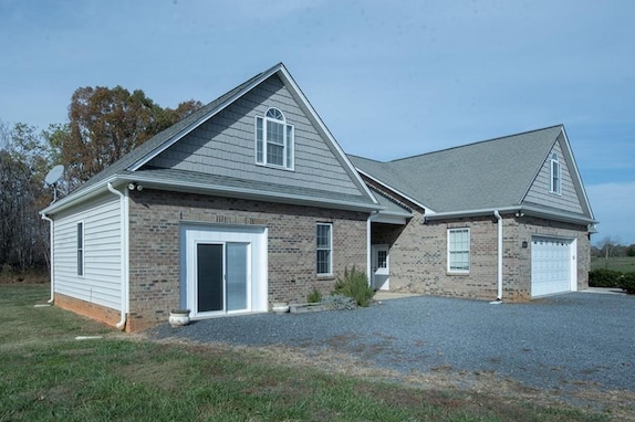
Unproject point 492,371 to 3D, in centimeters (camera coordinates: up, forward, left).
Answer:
(-235, 702, -256)

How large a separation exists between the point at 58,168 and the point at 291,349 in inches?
506

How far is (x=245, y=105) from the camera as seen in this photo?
1343 cm

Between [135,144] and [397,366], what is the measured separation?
3137 centimetres

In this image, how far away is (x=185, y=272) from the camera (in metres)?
11.8

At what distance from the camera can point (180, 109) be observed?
121ft

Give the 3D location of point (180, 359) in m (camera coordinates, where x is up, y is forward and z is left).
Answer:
(-2.31, 7.51, 2.12)

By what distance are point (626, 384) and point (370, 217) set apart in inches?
434

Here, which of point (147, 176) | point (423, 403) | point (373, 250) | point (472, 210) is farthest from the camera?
point (373, 250)

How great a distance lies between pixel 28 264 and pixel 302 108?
86.1 ft

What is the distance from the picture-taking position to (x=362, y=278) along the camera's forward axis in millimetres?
15264

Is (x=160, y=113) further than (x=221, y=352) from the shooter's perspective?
Yes

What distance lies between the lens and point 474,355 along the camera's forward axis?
26.5ft

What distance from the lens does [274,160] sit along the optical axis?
557 inches

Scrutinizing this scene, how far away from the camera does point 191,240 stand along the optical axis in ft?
39.3

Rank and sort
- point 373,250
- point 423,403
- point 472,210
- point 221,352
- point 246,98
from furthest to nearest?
point 373,250
point 472,210
point 246,98
point 221,352
point 423,403

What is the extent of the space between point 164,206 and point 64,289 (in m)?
7.67

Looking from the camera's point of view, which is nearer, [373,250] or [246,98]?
[246,98]

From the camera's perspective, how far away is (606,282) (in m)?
23.5

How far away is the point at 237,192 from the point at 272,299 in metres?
3.25

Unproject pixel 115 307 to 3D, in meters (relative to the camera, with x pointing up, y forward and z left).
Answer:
(-2.28, 11.41, 4.75)

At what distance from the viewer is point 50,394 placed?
5.71 m

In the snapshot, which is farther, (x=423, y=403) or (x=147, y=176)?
(x=147, y=176)
